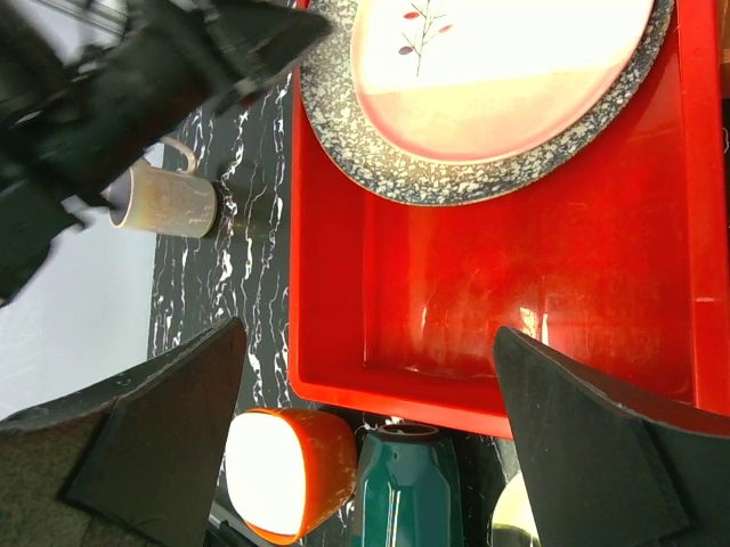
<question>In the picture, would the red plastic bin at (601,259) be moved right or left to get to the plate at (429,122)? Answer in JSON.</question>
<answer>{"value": "left"}</answer>
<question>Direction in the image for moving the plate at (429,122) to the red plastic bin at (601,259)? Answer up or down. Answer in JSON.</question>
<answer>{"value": "down"}</answer>
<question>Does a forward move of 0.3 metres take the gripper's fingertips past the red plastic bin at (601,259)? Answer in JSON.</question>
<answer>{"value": true}</answer>
